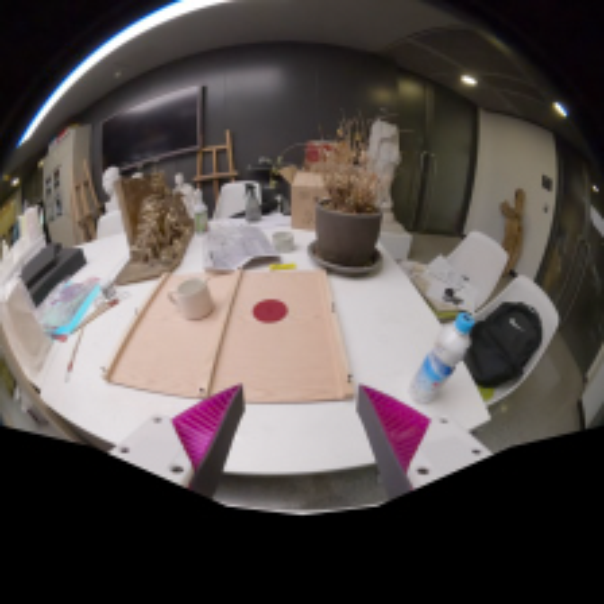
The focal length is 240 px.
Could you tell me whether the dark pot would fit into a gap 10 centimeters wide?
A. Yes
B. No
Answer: B. No
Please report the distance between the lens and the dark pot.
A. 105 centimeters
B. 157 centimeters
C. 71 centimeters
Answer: C. 71 centimeters
